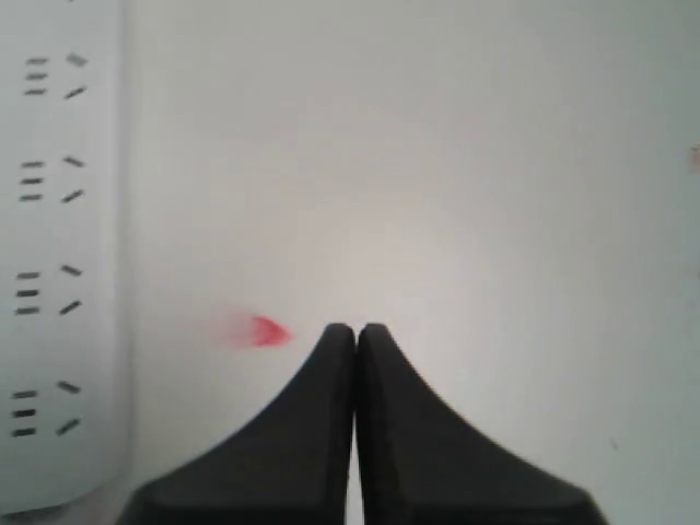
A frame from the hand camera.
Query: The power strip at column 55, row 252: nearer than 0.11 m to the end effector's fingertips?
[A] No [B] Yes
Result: A
